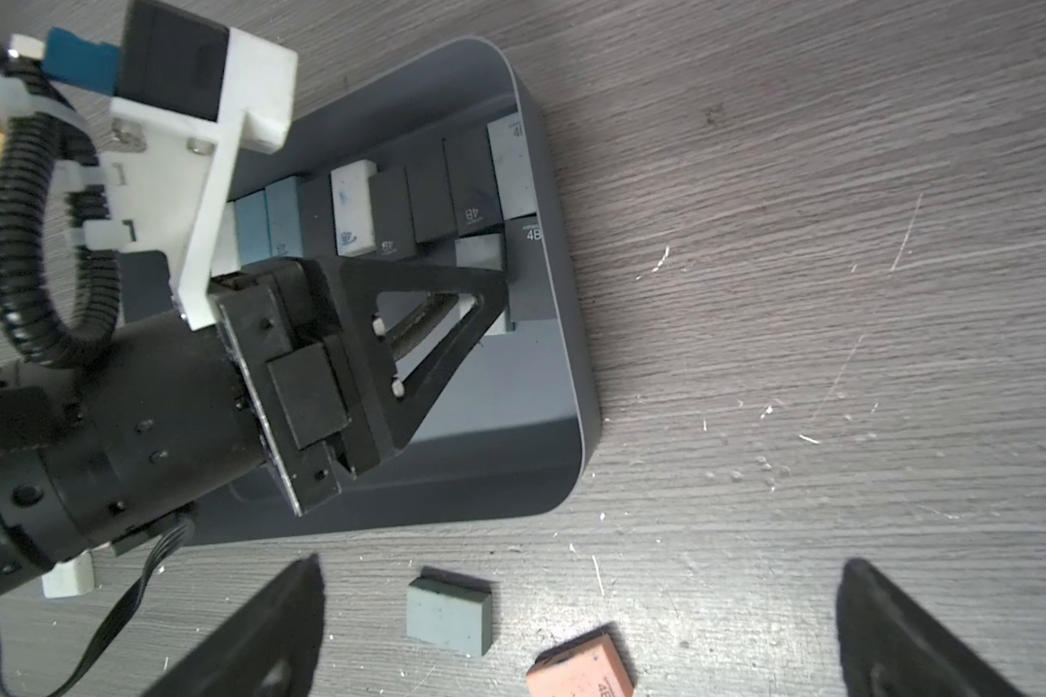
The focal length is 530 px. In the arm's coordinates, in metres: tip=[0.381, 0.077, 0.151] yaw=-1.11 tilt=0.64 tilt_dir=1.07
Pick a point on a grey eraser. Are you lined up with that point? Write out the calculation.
Grey eraser: at (451, 611)
Going straight down, the gripper lands at: (724, 428)
Gap right in the picture ≈ -0.133 m
Gap up in the picture ≈ -0.094 m
Picture right, in the arm's axes = (cos(yaw), sin(yaw)) = (cos(-1.11), sin(-1.11)) = (0.445, -0.896)
Picture up, in the arm's axes = (-sin(yaw), cos(yaw)) = (0.896, 0.445)
Move = gap right × picture right + gap up × picture up = -0.133 × (0.445, -0.896) + (-0.094) × (0.896, 0.445) = (-0.143, 0.077) m
Target = tip + move = (0.381, 0.077) + (-0.143, 0.077) = (0.238, 0.154) m
Distance to move = √((-0.143)² + 0.077²) = 0.162 m
Lined up (within 0.02 m)? 0.162 ≥ 0.02, so no
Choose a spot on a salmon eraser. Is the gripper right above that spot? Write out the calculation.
Salmon eraser: at (578, 680)
Going straight down, the gripper lands at: (724, 428)
Gap right in the picture ≈ -0.064 m
Gap up in the picture ≈ -0.108 m
Picture right, in the arm's axes = (cos(yaw), sin(yaw)) = (cos(-1.11), sin(-1.11)) = (0.445, -0.896)
Picture up, in the arm's axes = (-sin(yaw), cos(yaw)) = (0.896, 0.445)
Move = gap right × picture right + gap up × picture up = -0.064 × (0.445, -0.896) + (-0.108) × (0.896, 0.445) = (-0.125, 0.009) m
Target = tip + move = (0.381, 0.077) + (-0.125, 0.009) = (0.256, 0.086) m
Distance to move = √((-0.125)² + 0.009²) = 0.125 m
Lined up (within 0.02 m)? 0.125 ≥ 0.02, so no
